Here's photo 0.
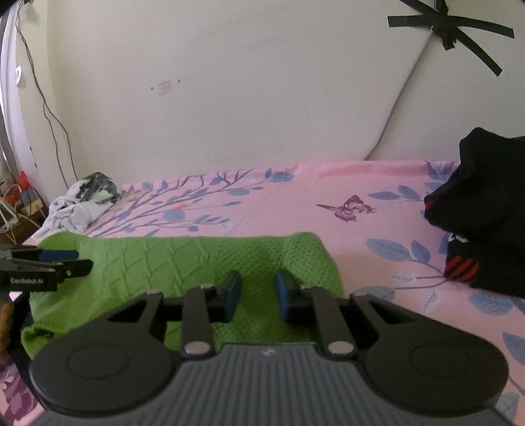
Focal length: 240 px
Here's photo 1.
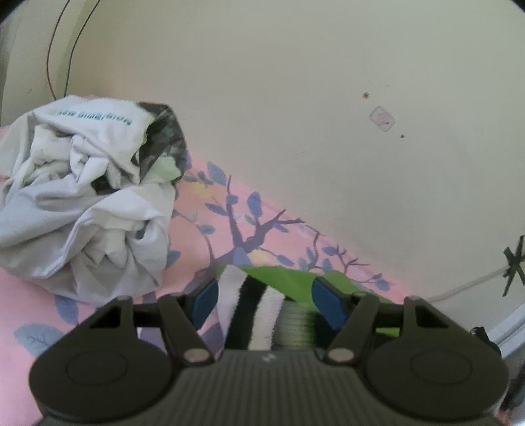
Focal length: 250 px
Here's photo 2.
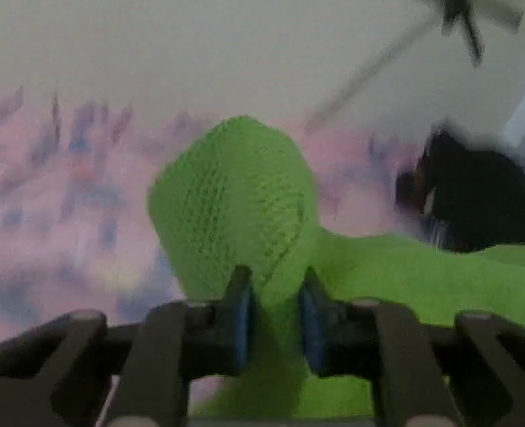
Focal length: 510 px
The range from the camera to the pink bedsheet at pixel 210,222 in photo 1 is 28.6 centimetres.
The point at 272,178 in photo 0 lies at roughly 44.2 centimetres from the camera.
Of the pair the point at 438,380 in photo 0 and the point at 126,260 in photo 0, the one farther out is the point at 126,260 in photo 0.
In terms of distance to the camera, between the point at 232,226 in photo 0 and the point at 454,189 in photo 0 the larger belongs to the point at 232,226 in photo 0.
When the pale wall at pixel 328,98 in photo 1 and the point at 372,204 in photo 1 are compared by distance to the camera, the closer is the pale wall at pixel 328,98 in photo 1.
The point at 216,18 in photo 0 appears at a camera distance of 31.9 centimetres.
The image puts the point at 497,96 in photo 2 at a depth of 76.6 centimetres.
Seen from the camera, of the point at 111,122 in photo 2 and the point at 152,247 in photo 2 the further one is the point at 111,122 in photo 2.
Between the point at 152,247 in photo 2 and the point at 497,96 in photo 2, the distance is 64.6 centimetres.
